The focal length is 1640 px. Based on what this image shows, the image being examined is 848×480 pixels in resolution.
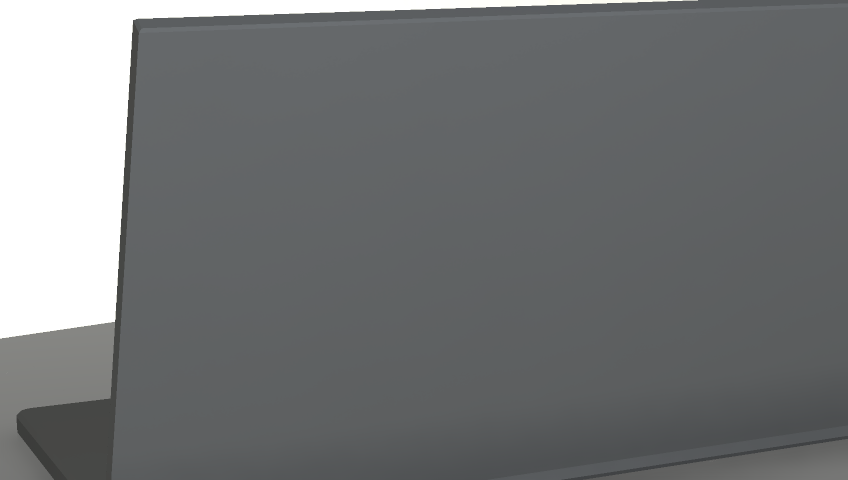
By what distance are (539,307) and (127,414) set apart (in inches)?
6.18

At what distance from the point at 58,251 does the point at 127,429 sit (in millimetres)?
2477

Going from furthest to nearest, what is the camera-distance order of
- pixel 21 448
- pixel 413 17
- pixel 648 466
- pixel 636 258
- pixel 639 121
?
pixel 21 448, pixel 648 466, pixel 636 258, pixel 639 121, pixel 413 17

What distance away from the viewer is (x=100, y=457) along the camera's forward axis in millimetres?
709

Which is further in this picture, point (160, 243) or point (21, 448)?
point (21, 448)

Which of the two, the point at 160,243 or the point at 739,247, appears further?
the point at 739,247

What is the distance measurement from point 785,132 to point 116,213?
8.471ft

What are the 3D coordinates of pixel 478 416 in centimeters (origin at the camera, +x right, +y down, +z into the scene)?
(2.1, 6.9, 63.9)

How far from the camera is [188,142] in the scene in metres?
0.517

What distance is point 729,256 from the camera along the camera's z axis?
0.637 metres

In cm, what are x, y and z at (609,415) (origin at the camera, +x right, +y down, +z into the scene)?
(7.5, 7.1, 66.7)

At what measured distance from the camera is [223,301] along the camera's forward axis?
56.0 cm

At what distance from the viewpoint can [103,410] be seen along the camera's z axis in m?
0.807

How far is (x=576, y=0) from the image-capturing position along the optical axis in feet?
13.829

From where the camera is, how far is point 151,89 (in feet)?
1.645

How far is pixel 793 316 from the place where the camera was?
0.672m

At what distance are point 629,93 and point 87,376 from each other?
0.495 metres
